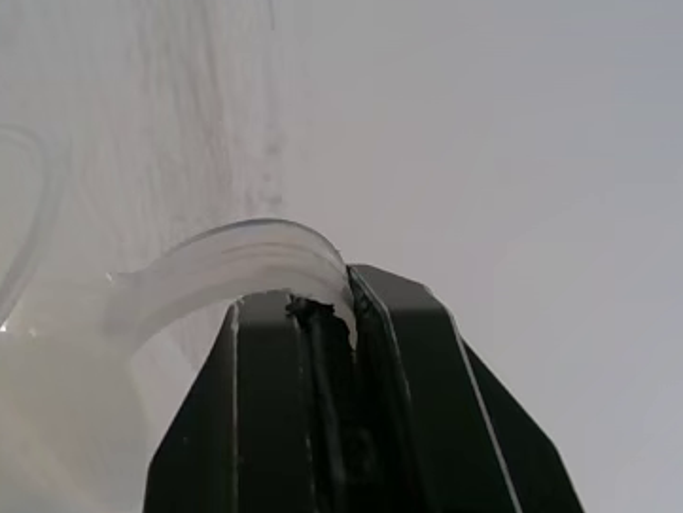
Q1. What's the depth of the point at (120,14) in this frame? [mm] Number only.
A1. 584

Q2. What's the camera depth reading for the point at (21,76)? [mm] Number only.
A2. 576

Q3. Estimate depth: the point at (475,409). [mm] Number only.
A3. 66

